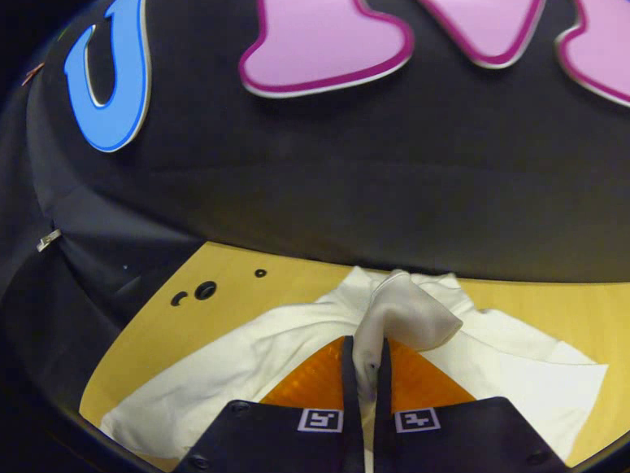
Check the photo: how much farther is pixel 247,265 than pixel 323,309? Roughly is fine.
0.13m
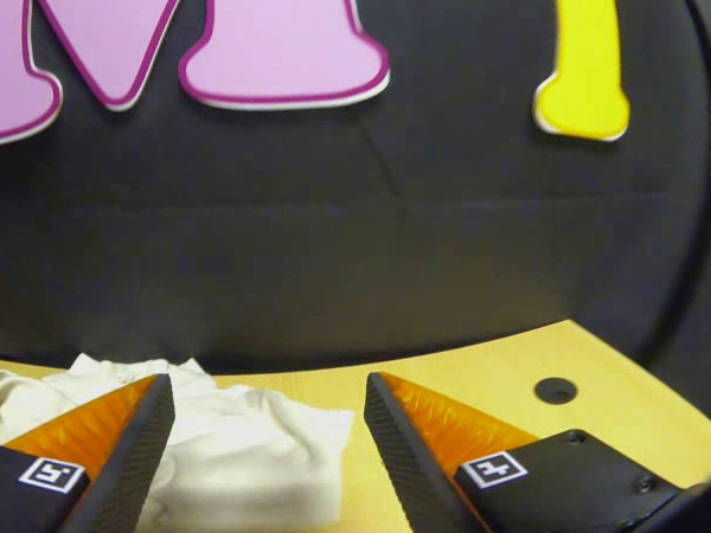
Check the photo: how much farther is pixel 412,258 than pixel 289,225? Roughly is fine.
0.06m
